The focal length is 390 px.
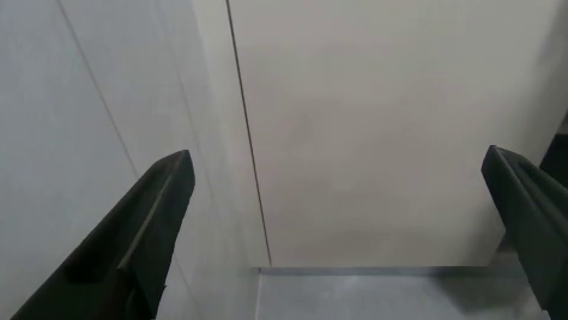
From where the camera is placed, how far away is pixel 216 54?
0.466 meters

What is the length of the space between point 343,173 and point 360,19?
23.1 centimetres

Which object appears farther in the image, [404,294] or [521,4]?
[404,294]

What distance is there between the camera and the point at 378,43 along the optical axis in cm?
44.1

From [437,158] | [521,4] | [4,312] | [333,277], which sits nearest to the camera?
[4,312]

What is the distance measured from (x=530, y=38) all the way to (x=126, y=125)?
41.9cm

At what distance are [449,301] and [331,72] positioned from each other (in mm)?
525

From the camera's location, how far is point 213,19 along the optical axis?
0.439m

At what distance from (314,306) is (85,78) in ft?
2.070

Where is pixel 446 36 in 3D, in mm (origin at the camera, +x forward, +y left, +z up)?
(428, -181, 137)

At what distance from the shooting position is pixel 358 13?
0.420 meters

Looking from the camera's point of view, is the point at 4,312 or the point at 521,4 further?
the point at 521,4

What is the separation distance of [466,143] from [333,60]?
0.225 metres

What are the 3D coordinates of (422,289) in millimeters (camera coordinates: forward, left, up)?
(742, -274, -255)

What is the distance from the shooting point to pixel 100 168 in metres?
0.233

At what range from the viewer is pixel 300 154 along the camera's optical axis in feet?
1.836

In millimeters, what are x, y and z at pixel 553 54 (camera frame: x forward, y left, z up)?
(426, -306, 121)

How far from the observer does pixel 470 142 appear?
0.523 metres

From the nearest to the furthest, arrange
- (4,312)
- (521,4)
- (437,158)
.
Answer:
(4,312), (521,4), (437,158)

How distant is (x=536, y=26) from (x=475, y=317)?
21.04 inches

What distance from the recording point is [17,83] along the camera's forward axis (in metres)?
0.172

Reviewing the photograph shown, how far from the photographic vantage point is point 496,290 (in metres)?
0.730

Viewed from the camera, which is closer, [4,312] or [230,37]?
[4,312]
